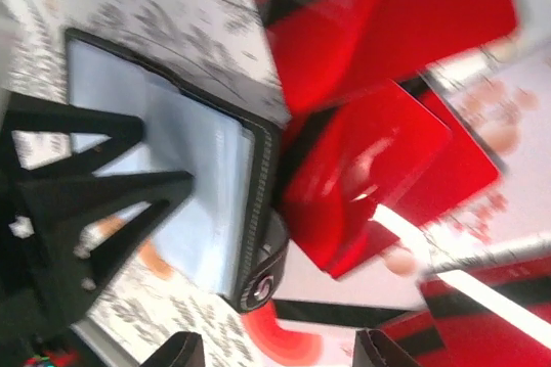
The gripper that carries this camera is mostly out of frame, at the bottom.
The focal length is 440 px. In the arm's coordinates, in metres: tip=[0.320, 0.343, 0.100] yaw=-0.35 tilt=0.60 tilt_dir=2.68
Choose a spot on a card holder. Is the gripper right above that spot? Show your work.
Card holder: at (220, 240)
Spot straight below the gripper: (421, 215)
Offset right in the picture ≈ -0.093 m
Offset up in the picture ≈ -0.032 m
Picture right, in the arm's axes = (cos(yaw), sin(yaw)) = (cos(-0.35), sin(-0.35)) = (0.939, -0.343)
Picture up, in the arm's axes = (-sin(yaw), cos(yaw)) = (0.343, 0.939)
Move = offset right · picture right + offset up · picture up = -0.093 · (0.939, -0.343) + (-0.032) · (0.343, 0.939) = (-0.098, 0.002) m
Goal = tip + move = (0.320, 0.343) + (-0.098, 0.002) = (0.222, 0.345) m
Length of the move = √((-0.098)² + 0.002²) = 0.098 m
Lined up (within 0.02 m)? 0.098 ≥ 0.02, so no
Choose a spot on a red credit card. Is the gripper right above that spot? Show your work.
Red credit card: at (371, 12)
Spot straight below the gripper: (421, 215)
Offset right in the picture ≈ -0.023 m
Offset up in the picture ≈ 0.069 m
Picture right, in the arm's axes = (cos(yaw), sin(yaw)) = (cos(-0.35), sin(-0.35)) = (0.939, -0.343)
Picture up, in the arm's axes = (-sin(yaw), cos(yaw)) = (0.343, 0.939)
Move = offset right · picture right + offset up · picture up = -0.023 · (0.939, -0.343) + 0.069 · (0.343, 0.939) = (0.002, 0.073) m
Goal = tip + move = (0.320, 0.343) + (0.002, 0.073) = (0.322, 0.416) m
Length of the move = √(0.002² + 0.073²) = 0.073 m
Lined up (within 0.02 m)? 0.073 ≥ 0.02, so no
